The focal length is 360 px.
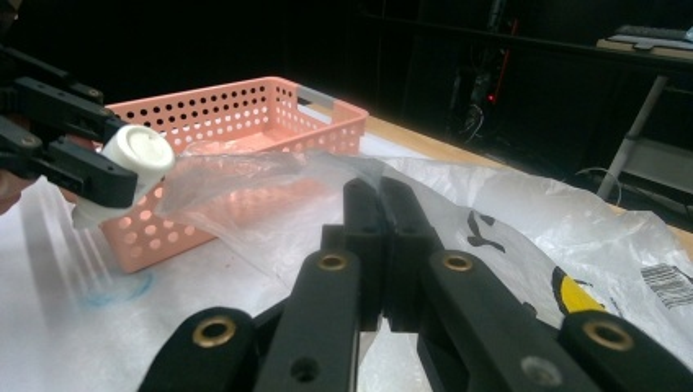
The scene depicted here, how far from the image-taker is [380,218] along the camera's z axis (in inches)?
3.53

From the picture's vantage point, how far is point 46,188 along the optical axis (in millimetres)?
402

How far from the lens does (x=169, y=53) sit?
0.95 meters

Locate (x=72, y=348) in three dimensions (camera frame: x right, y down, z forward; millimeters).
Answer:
(-184, 103, 238)

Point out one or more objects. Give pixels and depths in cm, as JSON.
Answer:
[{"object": "red light", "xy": [491, 97], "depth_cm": 191.2}]

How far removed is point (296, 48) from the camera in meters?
1.28

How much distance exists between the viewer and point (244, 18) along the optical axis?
108.4 centimetres

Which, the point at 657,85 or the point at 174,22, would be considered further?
the point at 657,85

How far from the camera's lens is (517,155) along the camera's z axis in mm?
1830

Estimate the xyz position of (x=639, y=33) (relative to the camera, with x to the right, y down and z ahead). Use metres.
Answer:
(0.893, -0.497, 1.067)

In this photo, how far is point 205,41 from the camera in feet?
3.33

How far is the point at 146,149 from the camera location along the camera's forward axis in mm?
183

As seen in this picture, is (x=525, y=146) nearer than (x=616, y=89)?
No

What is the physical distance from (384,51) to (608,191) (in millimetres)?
1074

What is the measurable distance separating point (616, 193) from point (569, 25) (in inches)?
32.56

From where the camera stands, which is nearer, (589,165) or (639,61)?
(639,61)

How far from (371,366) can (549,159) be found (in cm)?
176.3

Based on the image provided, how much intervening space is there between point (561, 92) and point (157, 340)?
1.82 m
